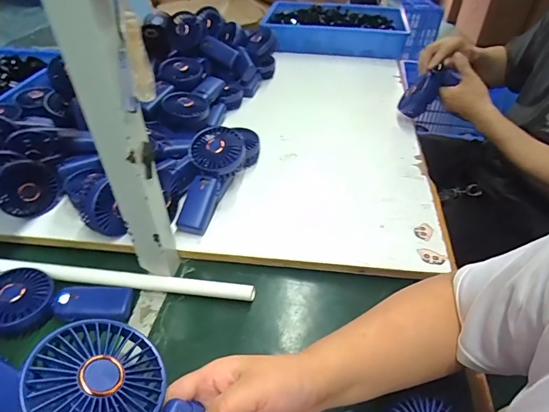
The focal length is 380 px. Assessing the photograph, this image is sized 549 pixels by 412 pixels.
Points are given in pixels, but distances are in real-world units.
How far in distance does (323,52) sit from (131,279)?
0.89m

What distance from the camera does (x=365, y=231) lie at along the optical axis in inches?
22.89

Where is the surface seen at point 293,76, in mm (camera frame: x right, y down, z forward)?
(49, -328, 996)

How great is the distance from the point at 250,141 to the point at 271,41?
13.17 inches

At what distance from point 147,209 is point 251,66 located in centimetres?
55.9

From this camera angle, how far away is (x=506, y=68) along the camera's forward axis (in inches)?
38.04

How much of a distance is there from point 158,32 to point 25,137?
40.9 centimetres

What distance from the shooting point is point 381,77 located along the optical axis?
1053 millimetres

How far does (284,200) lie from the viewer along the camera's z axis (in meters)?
0.65

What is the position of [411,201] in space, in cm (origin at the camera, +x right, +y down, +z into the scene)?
(23.0, -0.7, 63.9)

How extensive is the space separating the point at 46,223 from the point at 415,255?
55.9 cm

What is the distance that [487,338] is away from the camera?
314mm

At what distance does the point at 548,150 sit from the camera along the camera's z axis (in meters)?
0.69

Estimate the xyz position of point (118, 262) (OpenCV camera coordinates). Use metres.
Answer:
(-0.221, 0.081, 0.541)

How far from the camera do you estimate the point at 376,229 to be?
58.6cm

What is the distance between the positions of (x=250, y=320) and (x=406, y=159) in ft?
1.47

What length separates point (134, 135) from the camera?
385 millimetres

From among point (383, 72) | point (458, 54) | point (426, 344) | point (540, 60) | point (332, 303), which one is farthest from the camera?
point (383, 72)

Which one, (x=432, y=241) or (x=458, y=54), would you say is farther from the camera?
(x=458, y=54)

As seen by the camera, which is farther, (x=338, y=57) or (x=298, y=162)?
(x=338, y=57)

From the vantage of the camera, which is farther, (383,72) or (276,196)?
(383,72)

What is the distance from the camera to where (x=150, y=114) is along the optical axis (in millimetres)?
749

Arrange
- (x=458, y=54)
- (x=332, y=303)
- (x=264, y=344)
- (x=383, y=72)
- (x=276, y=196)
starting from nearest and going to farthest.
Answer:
(x=264, y=344)
(x=332, y=303)
(x=276, y=196)
(x=458, y=54)
(x=383, y=72)
